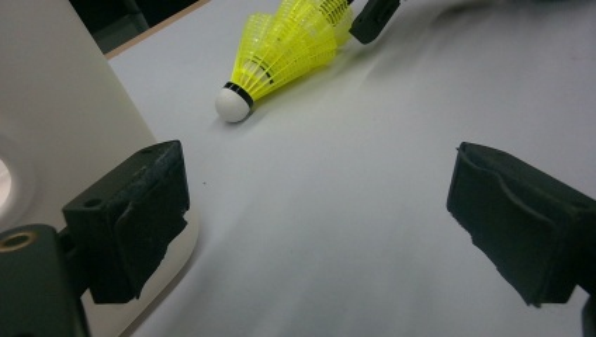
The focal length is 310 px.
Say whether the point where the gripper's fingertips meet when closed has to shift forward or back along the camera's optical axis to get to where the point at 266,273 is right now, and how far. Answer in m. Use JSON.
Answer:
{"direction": "forward", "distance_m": 0.034}

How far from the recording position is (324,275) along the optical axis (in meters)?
0.14

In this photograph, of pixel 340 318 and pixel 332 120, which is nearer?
pixel 340 318

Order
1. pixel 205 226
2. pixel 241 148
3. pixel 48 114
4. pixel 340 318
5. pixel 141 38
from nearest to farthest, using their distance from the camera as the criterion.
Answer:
pixel 48 114 → pixel 340 318 → pixel 205 226 → pixel 241 148 → pixel 141 38

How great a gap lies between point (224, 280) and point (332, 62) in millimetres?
216

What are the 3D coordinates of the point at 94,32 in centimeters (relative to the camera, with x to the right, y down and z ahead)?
(-101.3, -67.9, 151.5)

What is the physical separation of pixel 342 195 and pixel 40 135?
0.436 ft

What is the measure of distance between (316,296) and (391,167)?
8.7 centimetres

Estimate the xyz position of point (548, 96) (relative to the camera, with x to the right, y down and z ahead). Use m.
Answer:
(0.165, -0.047, 0.197)

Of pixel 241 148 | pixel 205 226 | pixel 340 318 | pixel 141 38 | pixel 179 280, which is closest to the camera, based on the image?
pixel 340 318

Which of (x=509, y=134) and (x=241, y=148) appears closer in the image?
(x=509, y=134)

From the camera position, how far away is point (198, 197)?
0.19 metres

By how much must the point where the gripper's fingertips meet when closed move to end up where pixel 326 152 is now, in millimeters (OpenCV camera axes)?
(9, -17, 86)

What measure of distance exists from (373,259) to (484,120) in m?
0.12

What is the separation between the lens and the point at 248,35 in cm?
24.2

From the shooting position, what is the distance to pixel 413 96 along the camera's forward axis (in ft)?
0.73

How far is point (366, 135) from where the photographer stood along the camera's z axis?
0.20m

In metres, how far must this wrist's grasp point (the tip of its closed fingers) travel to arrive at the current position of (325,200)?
0.06

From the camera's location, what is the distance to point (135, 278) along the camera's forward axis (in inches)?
2.71

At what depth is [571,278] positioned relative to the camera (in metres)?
0.06

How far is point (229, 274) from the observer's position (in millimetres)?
149

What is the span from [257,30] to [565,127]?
8.51 inches

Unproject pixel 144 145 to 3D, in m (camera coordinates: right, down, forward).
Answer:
(-0.060, -0.009, 0.120)

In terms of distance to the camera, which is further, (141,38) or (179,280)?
(141,38)

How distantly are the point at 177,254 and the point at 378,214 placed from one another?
10.3 centimetres

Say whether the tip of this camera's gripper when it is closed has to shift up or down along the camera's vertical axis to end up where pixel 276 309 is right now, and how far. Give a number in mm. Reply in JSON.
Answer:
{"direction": "down", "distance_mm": 56}

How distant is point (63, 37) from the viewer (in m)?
0.09
